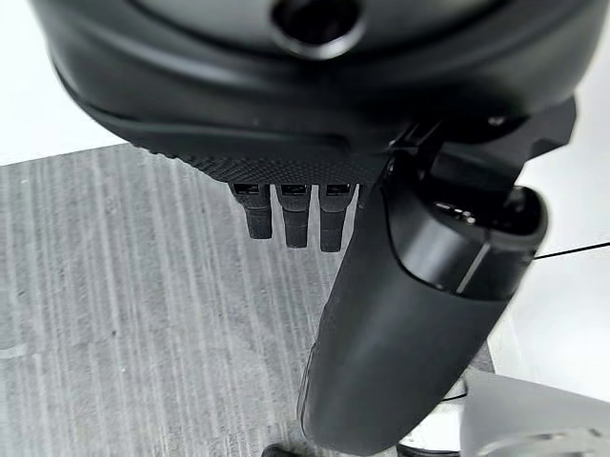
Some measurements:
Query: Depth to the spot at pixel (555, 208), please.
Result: It's 39cm away.
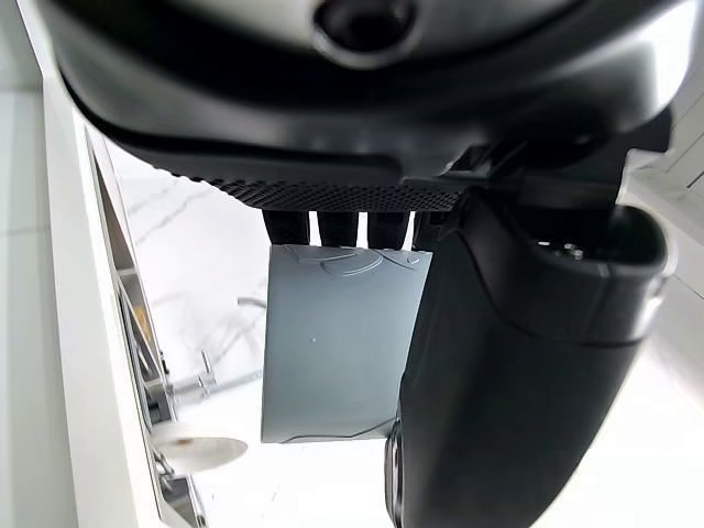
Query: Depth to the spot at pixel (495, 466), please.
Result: It's 7cm away.
